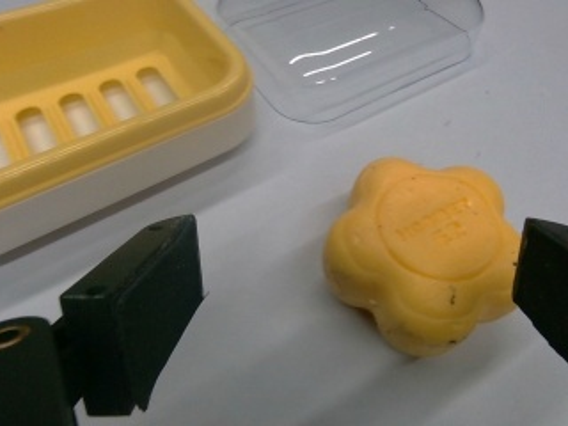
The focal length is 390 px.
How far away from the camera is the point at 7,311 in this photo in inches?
5.39

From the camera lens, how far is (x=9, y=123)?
0.563 feet

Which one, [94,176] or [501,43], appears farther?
[501,43]

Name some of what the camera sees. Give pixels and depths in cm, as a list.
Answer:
- dish (77, 125): 17.4 cm
- lid (352, 43): 21.5 cm

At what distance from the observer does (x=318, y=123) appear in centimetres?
18.2

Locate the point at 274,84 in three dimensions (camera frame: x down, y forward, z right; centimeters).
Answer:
(-6.5, 19.6, -0.5)

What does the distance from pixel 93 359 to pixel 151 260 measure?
1.9cm

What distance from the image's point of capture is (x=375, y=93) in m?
0.193

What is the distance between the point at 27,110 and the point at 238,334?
0.136 metres

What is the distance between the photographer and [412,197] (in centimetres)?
11.5

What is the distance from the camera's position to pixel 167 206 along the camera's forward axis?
15.8 centimetres

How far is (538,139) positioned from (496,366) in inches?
4.53

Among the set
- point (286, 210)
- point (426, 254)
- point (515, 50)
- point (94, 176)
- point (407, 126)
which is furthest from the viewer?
point (515, 50)

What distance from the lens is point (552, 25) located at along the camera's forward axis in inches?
8.89

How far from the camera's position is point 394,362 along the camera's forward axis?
0.123m

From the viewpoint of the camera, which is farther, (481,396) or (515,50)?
(515,50)

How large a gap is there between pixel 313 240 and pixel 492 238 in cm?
6.4

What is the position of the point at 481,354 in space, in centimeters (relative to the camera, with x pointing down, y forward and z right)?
(4.7, 12.3, 6.6)
